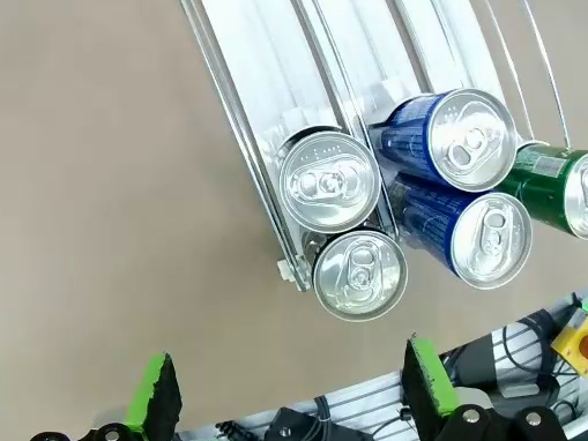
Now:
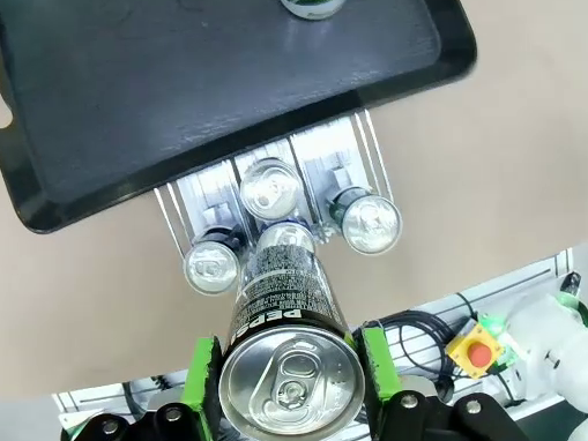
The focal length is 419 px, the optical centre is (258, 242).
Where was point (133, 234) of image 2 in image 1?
[187, 226]
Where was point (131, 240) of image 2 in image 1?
[184, 235]
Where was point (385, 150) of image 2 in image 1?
[528, 100]
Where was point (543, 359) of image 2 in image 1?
out of view
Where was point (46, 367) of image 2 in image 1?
[66, 415]
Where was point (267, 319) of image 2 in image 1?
moved
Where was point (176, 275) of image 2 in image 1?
[254, 282]
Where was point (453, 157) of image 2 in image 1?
out of view
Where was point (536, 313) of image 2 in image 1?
out of view
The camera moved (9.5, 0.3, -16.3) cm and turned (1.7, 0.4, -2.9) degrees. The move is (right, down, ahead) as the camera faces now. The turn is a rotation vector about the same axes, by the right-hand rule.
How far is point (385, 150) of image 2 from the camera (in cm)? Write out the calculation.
In image 1: (528, 100)
Lens distortion: too large to triangulate
Estimated depth ≈ 47.4 cm
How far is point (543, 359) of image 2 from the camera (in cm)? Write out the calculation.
In image 1: out of view, so can't triangulate
Estimated depth ≈ 53.8 cm
